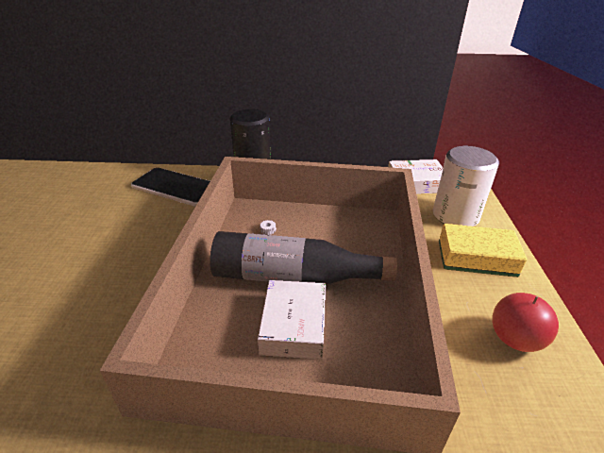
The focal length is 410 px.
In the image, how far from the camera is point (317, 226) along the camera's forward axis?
24.97 inches

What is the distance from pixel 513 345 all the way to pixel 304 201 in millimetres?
375

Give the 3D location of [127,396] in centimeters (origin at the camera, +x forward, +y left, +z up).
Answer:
(36.8, 15.8, -15.4)

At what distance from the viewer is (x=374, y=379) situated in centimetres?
42.3

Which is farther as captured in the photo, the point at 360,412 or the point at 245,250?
the point at 245,250

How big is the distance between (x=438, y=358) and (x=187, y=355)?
26.1cm

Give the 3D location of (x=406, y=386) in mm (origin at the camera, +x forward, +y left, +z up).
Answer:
(417, -107, -164)

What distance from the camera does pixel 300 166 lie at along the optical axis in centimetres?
64.6

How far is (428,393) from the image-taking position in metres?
0.375

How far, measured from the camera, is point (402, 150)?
3.707ft

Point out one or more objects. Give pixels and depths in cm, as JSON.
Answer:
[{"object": "sponge", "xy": [481, 250], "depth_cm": 54.5}, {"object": "can", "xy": [250, 134], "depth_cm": 67.0}, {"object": "box", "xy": [293, 320], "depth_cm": 44.8}, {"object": "phone", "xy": [172, 185], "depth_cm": 71.8}]

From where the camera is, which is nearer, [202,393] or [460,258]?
[202,393]

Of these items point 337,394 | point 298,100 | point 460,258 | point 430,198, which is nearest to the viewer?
point 337,394

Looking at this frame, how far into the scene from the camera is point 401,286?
0.532 meters

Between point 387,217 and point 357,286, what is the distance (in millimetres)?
169

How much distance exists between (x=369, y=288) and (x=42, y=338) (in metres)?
0.392

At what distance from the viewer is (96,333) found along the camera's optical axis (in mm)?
470

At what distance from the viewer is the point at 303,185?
26.24 inches
